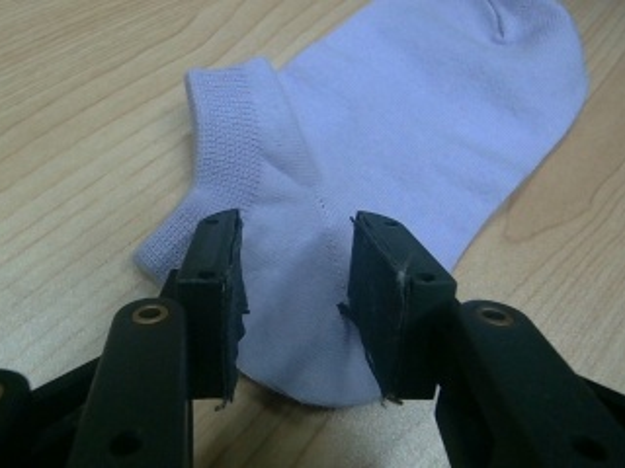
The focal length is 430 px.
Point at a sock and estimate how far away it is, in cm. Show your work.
Location: (399, 127)
Edges: (228, 68), (472, 238)
Size in the image = √((472 - 228)² + (238 - 68)²) = 297 px
Actual size ≈ 8.5 cm
Distance = focal length × actual size / size in the image = 430 × 8.5 / 297 = 12.3 cm
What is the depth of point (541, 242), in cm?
12.5
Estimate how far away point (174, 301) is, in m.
0.070
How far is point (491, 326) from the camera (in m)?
0.062
